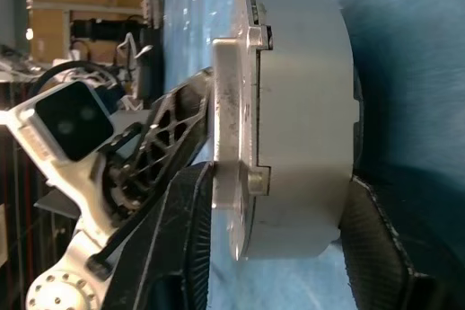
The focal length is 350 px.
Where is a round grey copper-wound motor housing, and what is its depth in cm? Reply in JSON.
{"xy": [286, 113], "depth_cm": 8.1}
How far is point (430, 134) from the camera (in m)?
0.09
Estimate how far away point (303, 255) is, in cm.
9.7
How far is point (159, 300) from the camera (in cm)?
6.0
